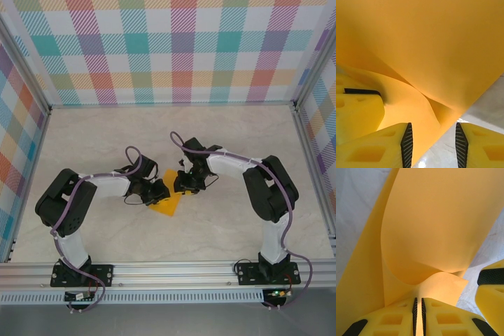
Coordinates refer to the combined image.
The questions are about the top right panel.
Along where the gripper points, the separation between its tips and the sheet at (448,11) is 14 millimetres.
